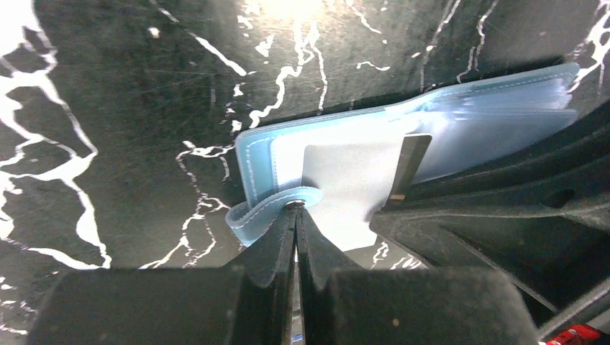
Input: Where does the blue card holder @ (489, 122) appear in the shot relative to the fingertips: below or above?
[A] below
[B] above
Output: B
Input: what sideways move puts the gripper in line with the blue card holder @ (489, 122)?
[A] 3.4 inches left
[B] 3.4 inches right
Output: B
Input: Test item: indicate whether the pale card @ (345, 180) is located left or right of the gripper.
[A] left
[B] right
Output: B
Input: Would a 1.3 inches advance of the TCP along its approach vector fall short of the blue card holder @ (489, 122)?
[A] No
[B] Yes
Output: A
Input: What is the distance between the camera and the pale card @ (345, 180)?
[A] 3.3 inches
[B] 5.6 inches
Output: B
